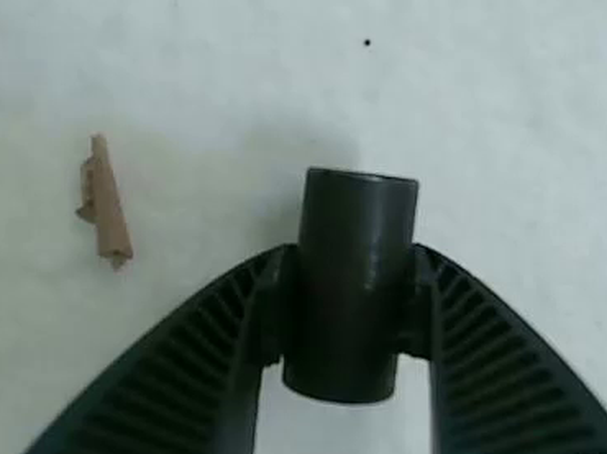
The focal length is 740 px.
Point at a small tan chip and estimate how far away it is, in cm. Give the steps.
Pixel: (107, 204)
Edge pixels: (86, 159), (114, 267)
Apparent size = sqrt((114 - 86)^2 + (267 - 159)^2) = 112 px
Real size: about 1.9 cm
Depth = focal length * real size / apparent size = 740 * 1.9 / 112 = 12.6 cm
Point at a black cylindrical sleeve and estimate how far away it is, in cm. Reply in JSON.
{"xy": [358, 215], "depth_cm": 11.3}
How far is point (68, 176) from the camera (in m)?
0.125
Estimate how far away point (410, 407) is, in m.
0.136
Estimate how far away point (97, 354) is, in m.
0.130
